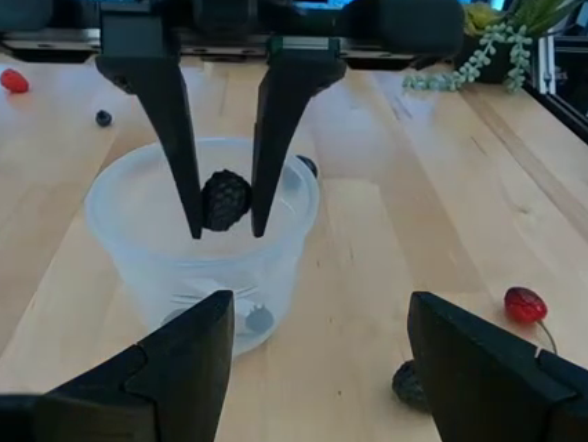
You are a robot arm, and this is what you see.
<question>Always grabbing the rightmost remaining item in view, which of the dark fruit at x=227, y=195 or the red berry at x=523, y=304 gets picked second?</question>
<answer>The dark fruit</answer>
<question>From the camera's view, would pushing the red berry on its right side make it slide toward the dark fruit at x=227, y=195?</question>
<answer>Yes</answer>
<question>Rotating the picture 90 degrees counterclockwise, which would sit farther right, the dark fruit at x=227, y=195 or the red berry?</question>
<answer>The red berry</answer>
